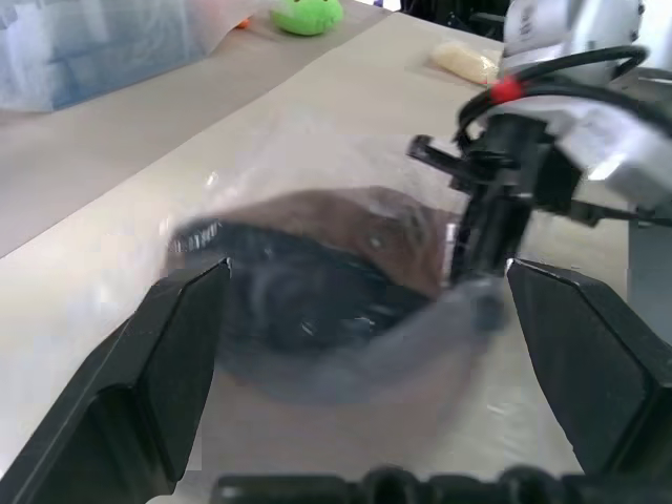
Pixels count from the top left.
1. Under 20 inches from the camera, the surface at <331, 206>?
yes
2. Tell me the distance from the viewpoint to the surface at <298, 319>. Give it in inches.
8.9 inches
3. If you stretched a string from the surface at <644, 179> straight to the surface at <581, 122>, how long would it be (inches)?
1.4 inches
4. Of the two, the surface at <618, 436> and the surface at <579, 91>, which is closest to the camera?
the surface at <618, 436>
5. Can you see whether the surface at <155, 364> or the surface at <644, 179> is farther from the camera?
the surface at <644, 179>
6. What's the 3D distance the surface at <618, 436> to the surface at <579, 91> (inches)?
6.2 inches
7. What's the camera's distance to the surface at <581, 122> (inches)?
6.9 inches
